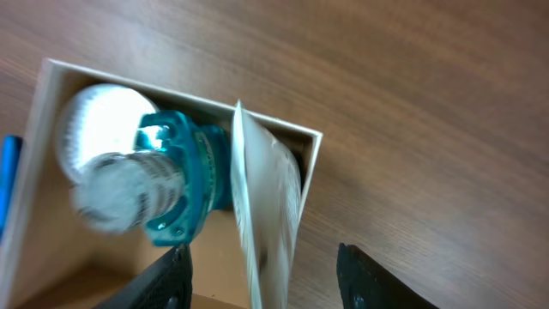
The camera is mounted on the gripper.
Measure the straight-line distance from the spot at pixel (480, 226) to the spot at pixel (509, 287). Answer in centimetres. Format: JSON
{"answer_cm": 6.8}

Find the distance between the spot at pixel (339, 293) and the camera. Answer in centimetres. Format: JSON
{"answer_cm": 27.9}

Does the spot at pixel (371, 106) lie beyond 20 cm of the camera? Format: JSON
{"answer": true}

From this vantage point, how far off is the spot at pixel (512, 77)? Answer in centimetres. Format: JSON
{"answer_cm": 27.2}

Along the viewing direction, how far away is the spot at pixel (480, 226)? Answer in centimetres. Format: JSON
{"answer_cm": 27.5}

what is distance between the spot at pixel (528, 168) and the spot at pixel (512, 77)
Answer in centimetres. Format: JSON
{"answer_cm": 9.1}

I want to know how far the spot at pixel (372, 176) is from the camera. Answer in centimetres. Format: JSON
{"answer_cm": 27.7}

The spot at pixel (371, 106) to the spot at pixel (372, 176), how far? Answer in centimetres. Format: JSON
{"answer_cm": 6.9}

